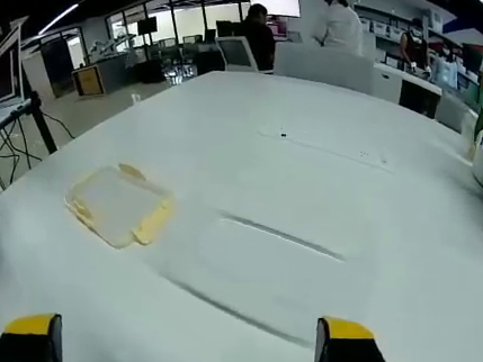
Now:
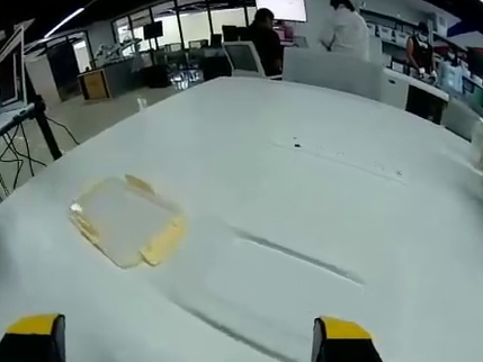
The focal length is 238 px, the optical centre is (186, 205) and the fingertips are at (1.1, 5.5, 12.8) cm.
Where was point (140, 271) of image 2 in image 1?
[132, 250]
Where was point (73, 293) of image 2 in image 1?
[70, 273]
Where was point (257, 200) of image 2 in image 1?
[243, 185]
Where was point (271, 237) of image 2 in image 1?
[256, 218]
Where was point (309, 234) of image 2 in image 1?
[293, 216]
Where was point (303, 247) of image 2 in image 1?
[287, 228]
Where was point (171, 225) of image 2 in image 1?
[160, 208]
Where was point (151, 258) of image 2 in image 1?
[142, 237]
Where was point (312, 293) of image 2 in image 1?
[297, 270]
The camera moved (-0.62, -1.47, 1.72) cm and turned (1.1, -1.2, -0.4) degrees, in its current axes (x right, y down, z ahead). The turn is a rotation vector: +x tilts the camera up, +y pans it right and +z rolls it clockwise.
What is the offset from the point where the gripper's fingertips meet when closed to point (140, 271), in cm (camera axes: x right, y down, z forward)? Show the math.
In image 1: (132, 250)
Lens distortion: too large to triangulate
Depth by eye ≈ 24.9 cm
Right of the camera ≈ -5.1 cm
Down from the camera ≈ 7.2 cm
Offset = (right, down, depth) − fingertips = (-5.1, 7.2, 24.9) − (1.1, 5.5, 12.8) = (-6.2, 1.7, 12.1) cm
Between the fingers? no
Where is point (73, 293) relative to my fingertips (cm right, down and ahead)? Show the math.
In image 1: (70, 273)
Lens distortion: too large to triangulate
Depth by eye ≈ 23.4 cm
Right of the camera ≈ -12.8 cm
Down from the camera ≈ 10.0 cm
Offset = (right, down, depth) − fingertips = (-12.8, 10.0, 23.4) − (1.1, 5.5, 12.8) = (-13.9, 4.5, 10.6) cm
Between the fingers? no
